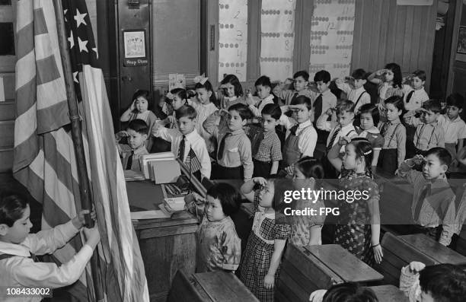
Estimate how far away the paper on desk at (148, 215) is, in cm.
491.6
